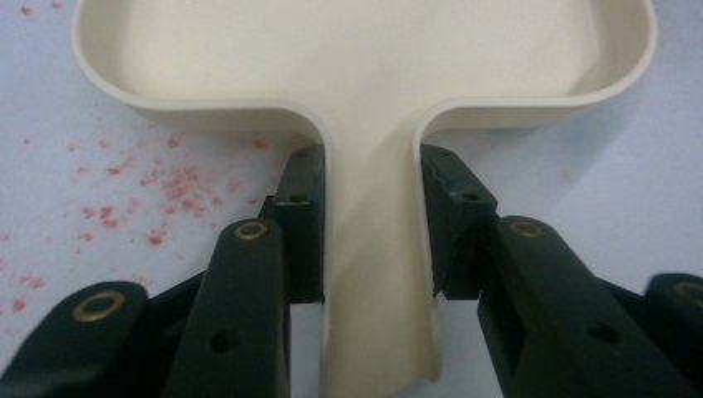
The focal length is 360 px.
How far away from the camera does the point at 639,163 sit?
129 mm

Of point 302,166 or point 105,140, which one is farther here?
point 105,140

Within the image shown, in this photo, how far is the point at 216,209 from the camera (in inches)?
5.10

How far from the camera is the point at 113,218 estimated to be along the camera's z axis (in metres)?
0.13

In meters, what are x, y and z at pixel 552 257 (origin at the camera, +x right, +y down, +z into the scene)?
(0.035, 0.010, 0.063)

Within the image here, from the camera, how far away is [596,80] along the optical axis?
112 millimetres

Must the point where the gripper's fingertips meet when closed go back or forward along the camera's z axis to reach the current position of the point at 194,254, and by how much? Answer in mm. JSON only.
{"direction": "forward", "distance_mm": 20}

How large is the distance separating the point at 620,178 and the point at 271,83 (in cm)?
12.7

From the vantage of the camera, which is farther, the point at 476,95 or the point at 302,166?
the point at 476,95

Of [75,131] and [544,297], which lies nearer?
[544,297]

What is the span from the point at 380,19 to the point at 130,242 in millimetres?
119

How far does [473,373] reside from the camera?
0.392 feet

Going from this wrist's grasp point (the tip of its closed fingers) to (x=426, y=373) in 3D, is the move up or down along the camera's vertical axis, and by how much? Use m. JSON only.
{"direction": "down", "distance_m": 0.052}

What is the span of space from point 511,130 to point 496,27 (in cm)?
3.6

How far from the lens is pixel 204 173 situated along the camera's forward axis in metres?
0.13

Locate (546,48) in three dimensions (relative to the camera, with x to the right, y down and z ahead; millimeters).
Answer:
(65, -50, 119)

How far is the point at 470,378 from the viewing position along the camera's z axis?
11.9 cm

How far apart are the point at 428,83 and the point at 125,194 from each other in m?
0.12

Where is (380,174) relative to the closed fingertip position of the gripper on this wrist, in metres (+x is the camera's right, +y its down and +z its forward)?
(0.004, -0.003, 0.002)

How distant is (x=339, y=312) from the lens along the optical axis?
99 millimetres

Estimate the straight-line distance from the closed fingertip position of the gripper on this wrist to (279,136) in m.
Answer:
0.04

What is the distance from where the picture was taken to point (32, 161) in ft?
0.44

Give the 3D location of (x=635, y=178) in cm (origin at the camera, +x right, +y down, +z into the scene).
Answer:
(10.2, -0.8, 12.9)

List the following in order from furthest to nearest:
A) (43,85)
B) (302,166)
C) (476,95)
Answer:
(43,85)
(476,95)
(302,166)

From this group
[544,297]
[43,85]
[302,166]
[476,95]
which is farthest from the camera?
[43,85]

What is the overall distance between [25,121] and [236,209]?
0.09 meters
